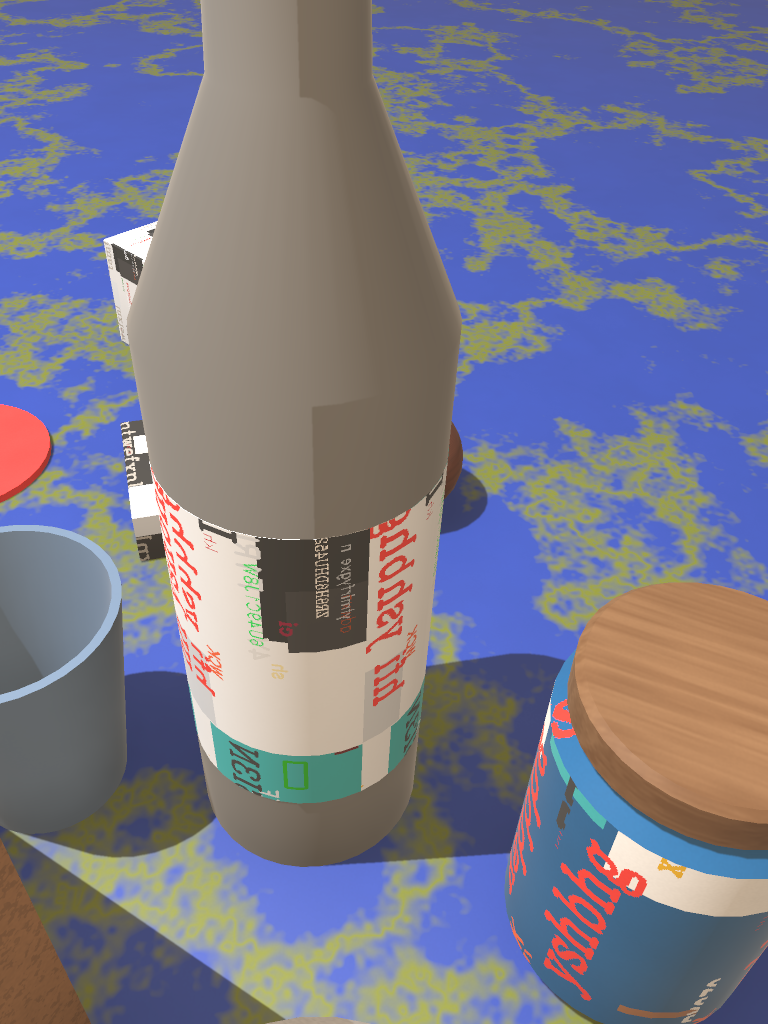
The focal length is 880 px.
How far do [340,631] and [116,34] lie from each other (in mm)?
1122

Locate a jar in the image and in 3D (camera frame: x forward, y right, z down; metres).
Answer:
(650,810), at (0.196, 0.059, 0.066)

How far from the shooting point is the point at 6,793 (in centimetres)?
27.7

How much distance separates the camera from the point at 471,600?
39.1cm

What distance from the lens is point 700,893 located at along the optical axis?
20.1 centimetres

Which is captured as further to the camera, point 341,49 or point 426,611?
point 426,611

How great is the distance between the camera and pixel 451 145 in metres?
0.836

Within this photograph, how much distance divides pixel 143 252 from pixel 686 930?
1.395 feet

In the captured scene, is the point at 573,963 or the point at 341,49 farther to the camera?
the point at 573,963

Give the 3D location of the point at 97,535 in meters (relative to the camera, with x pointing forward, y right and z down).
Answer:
(0.414, -0.135, 0.011)

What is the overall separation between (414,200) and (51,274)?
1.639 feet

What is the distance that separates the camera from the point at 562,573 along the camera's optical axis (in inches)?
15.99

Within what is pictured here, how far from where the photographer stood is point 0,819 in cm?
29.6

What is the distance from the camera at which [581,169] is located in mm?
800

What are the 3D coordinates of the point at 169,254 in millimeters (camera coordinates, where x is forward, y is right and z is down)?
(175, -43, -51)

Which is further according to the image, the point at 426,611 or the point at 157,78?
the point at 157,78

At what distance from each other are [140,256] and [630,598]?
1.195 ft

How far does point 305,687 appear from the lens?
23.2 cm
